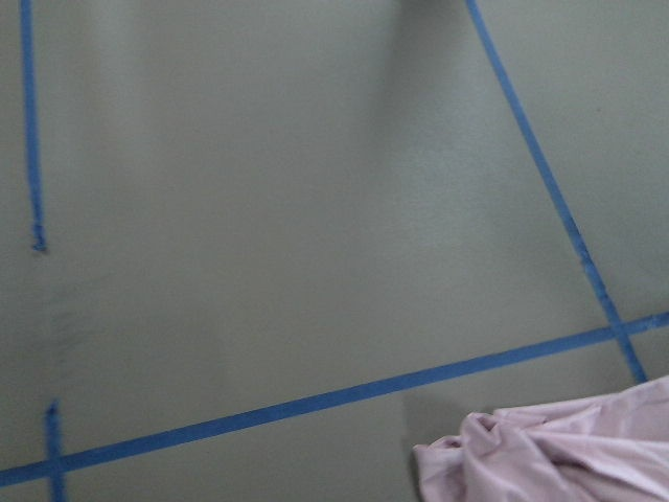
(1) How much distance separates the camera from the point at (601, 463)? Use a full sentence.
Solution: From the lens, the point at (601, 463) is about 34.5 cm away.
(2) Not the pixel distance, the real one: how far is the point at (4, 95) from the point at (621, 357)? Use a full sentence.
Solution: Going straight from the point at (4, 95) to the point at (621, 357) covers 59.4 cm.
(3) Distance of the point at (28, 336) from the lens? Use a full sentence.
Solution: The depth of the point at (28, 336) is 38.5 cm.
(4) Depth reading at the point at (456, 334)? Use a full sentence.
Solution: The camera's distance to the point at (456, 334) comes out to 38.6 cm.
